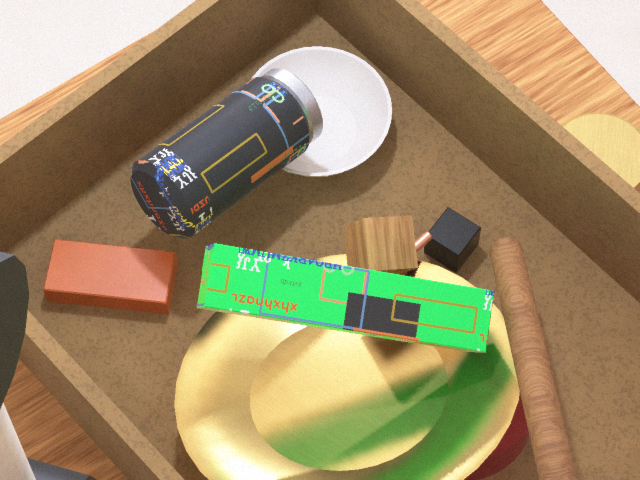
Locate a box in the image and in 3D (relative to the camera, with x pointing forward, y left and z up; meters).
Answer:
(344, 298), at (1.153, -0.017, -0.041)

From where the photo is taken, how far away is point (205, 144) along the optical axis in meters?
1.242

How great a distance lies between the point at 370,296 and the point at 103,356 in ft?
0.818

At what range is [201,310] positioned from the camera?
4.292 ft

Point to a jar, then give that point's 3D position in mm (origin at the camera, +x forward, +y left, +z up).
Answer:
[226,153], at (1244, 70, 65)

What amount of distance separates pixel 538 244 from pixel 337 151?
182 millimetres

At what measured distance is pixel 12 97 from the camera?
2.461 meters

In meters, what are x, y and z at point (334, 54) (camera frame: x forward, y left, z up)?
(1.376, -0.012, 0.154)

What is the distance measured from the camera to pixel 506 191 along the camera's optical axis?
135.3cm

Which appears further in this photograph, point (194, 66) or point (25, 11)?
point (25, 11)

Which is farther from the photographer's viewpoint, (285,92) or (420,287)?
(285,92)

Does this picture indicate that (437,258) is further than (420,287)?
Yes

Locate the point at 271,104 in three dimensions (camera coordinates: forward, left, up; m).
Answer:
(1.270, 0.037, 0.104)

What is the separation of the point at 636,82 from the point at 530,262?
1.200 m

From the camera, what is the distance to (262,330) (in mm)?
1256

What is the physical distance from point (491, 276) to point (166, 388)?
0.271m

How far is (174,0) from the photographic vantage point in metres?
2.535

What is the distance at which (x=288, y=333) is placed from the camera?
4.121ft

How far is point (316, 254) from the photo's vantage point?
132.9 centimetres
